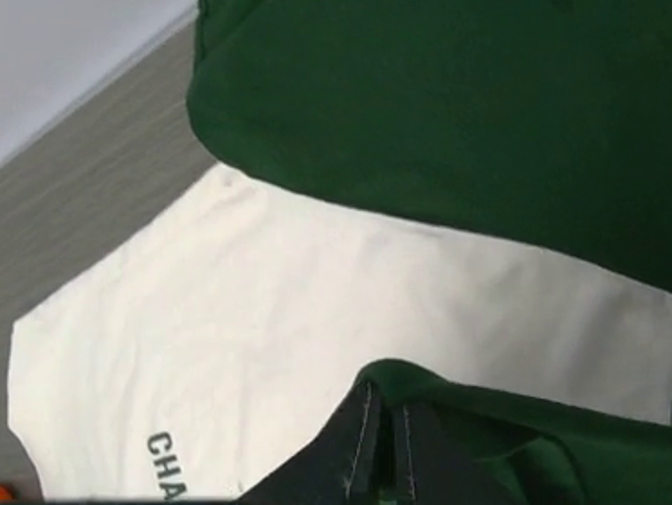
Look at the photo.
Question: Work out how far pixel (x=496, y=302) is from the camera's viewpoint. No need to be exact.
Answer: Around 13 inches.

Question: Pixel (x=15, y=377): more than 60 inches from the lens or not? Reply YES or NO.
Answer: NO.

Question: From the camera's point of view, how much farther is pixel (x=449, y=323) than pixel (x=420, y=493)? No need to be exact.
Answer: Around 10 inches.

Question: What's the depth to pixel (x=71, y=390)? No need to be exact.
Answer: Around 23 inches.

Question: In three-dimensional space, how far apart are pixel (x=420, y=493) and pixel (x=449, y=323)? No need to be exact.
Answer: Around 10 inches.

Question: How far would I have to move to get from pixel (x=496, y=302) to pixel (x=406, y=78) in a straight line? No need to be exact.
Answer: Around 5 inches.

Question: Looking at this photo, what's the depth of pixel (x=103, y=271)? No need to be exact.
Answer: Around 21 inches.

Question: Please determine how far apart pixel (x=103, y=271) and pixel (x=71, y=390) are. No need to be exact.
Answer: Around 5 inches.

